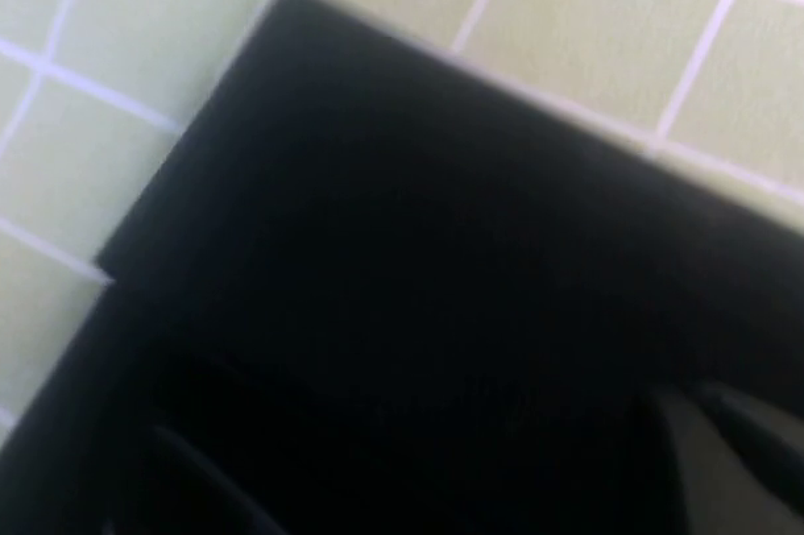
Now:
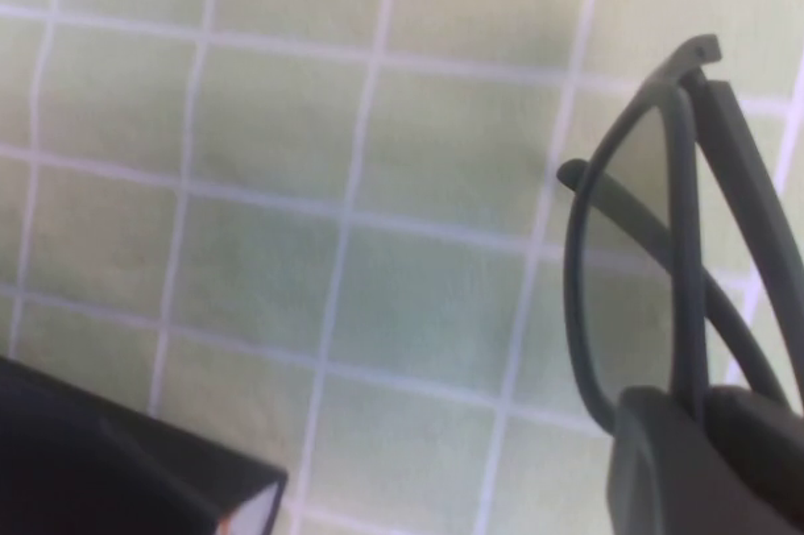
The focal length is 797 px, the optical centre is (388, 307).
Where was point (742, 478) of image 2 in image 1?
on the gripper
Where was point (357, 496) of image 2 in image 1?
out of view
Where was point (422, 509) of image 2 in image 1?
out of view
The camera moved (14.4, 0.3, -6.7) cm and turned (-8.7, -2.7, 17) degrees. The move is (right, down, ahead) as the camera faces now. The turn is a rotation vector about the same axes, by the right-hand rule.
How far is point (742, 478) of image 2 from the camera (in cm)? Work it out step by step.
Match in image 1: it moves with the camera, so can't triangulate
Estimated depth ≈ 9.0 cm
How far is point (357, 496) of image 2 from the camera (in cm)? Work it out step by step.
Match in image 1: out of view, so can't triangulate
Estimated depth ≈ 20.9 cm
